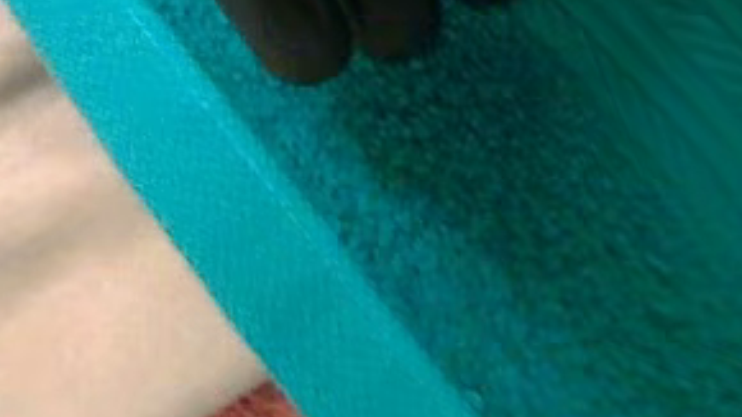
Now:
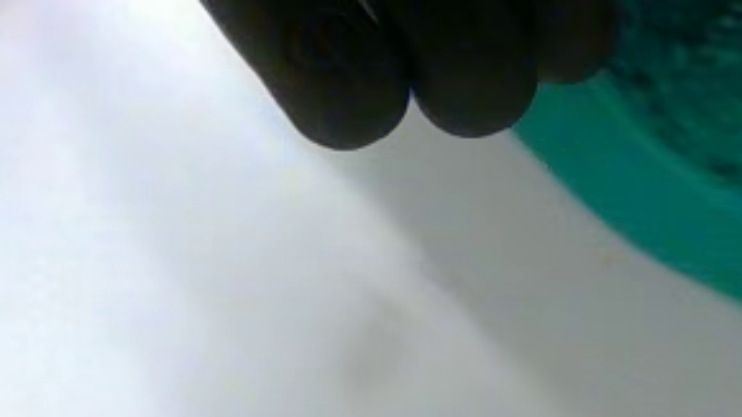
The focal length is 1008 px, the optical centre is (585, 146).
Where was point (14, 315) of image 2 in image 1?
out of view
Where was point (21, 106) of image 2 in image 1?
out of view
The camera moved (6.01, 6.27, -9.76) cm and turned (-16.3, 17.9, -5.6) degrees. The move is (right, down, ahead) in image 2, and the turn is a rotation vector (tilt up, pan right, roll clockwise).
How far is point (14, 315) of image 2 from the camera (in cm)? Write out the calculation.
Match in image 1: out of view, so can't triangulate
Depth by eye: about 22.5 cm
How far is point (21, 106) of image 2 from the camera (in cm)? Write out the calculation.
Match in image 1: out of view, so can't triangulate
Depth by eye: about 25.5 cm
